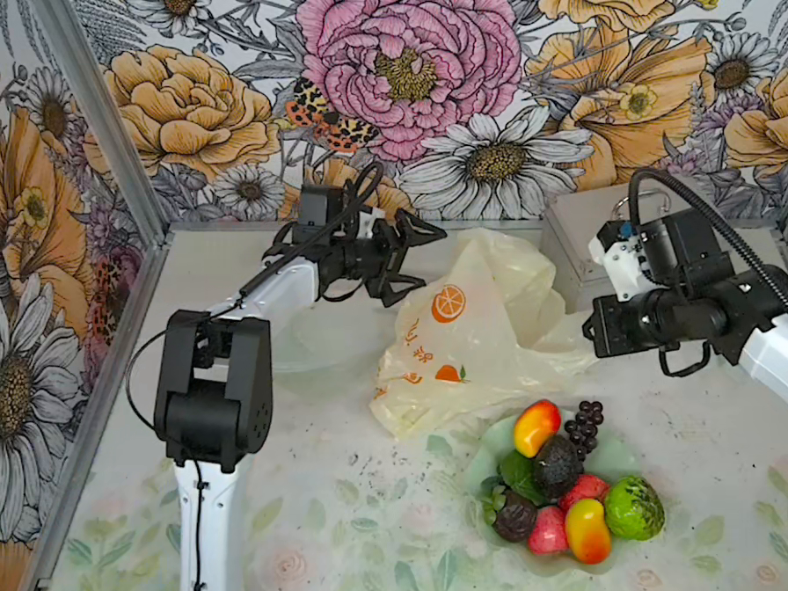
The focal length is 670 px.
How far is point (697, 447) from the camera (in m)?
0.971
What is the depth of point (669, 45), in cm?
102.6
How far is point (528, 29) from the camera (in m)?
0.998
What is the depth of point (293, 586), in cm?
83.5
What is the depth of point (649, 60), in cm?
103.5
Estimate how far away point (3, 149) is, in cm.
86.1
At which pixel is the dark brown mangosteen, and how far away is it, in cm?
(515, 520), 80.8 cm
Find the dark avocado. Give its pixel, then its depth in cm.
(560, 462), 83.0 cm
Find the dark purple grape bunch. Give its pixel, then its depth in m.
(582, 429), 0.905 m
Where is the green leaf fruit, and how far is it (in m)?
(518, 471), 0.864 m
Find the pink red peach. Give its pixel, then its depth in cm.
(548, 536), 81.5 cm
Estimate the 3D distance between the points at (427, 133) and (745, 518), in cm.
75.9
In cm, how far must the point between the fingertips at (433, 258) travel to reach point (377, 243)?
10.4
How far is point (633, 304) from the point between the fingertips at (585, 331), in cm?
12.4
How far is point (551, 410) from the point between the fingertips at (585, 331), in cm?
13.9
